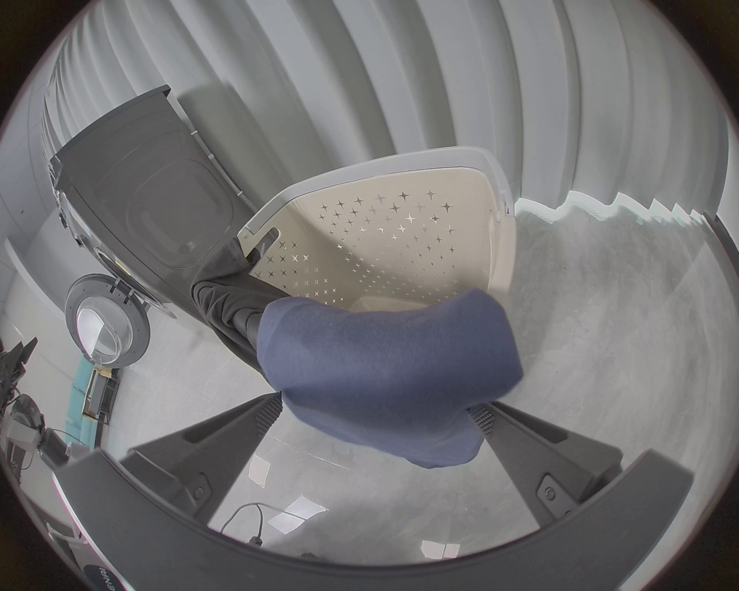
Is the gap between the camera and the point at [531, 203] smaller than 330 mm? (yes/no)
No.
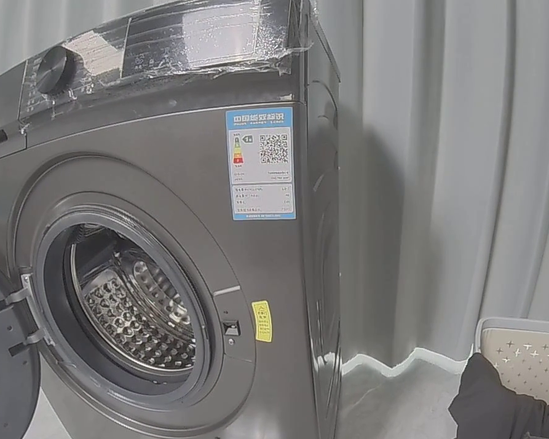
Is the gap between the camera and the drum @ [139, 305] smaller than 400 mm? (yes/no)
No.
